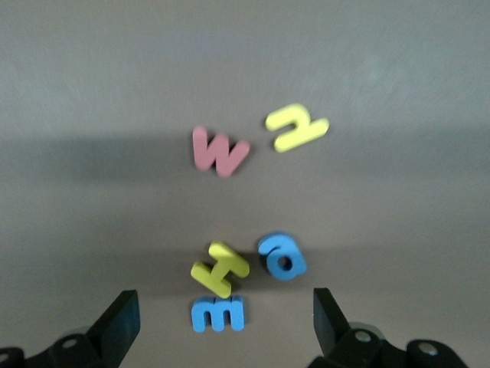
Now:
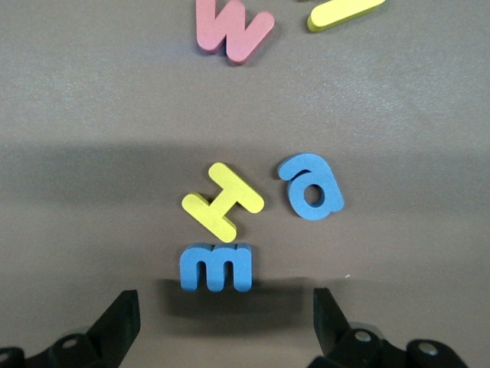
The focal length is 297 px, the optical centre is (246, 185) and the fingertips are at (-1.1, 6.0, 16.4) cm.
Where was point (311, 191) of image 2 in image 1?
[283, 260]
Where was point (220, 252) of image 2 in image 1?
[220, 304]
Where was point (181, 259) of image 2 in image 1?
[192, 310]
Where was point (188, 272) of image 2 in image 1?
[198, 319]
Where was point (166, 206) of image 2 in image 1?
[179, 274]
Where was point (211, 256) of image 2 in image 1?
[214, 307]
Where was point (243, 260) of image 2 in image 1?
[237, 308]
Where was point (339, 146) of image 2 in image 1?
[301, 229]
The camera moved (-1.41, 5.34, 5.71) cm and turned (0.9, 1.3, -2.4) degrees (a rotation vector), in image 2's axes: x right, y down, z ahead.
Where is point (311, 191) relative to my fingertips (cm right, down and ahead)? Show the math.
In image 1: (283, 260)
Lens distortion: small
Without the rotation = (283, 260) rotated by (-0.9, -1.3, 2.4) degrees = (273, 266)
Shift in y = 266 - 191 = 75 px
Pixels from centre = 266 - 185 = 81 px
Depth = (focal length * move down - pixels from centre * move ahead) / shift = (297 * 5.34 - 81 * 5.71) / 75 = (1585.98 - 462.51) / 75 = 1123.47 / 75 = 15.0 cm
Right of the camera = (x - centre x) * depth / focal length = (311 - 246) * 15.0 / 297 = 3.3 cm
Down from the camera = (y - centre y) * depth / focal length = (191 - 185) * 15.0 / 297 = 0.3 cm
From the fingertips = (right, down, depth) - fingertips = (3.3, 0.3, 15.0) - (-1.1, 6.0, 16.4) = (4.4, -5.7, -1.4) cm
Between the fingers? no
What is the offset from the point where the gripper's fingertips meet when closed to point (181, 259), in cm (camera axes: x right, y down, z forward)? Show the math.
In image 1: (192, 310)
Lens distortion: small
Without the rotation = (192, 310) rotated by (-0.9, -1.3, 2.4) degrees = (179, 314)
Shift in y = 314 - 259 = 55 px
Pixels from centre = 314 - 185 = 129 px
Depth = (focal length * move down - pixels from centre * move ahead) / shift = (297 * 5.34 - 129 * 5.71) / 55 = (1585.98 - 736.59) / 55 = 849.39 / 55 = 15.4 cm
Right of the camera = (x - centre x) * depth / focal length = (181 - 246) * 15.4 / 297 = -3.4 cm
Down from the camera = (y - centre y) * depth / focal length = (259 - 185) * 15.4 / 297 = 3.8 cm
From the fingertips = (right, down, depth) - fingertips = (-3.4, 3.8, 15.4) - (-1.1, 6.0, 16.4) = (-2.3, -2.2, -1.0) cm
Between the fingers? no
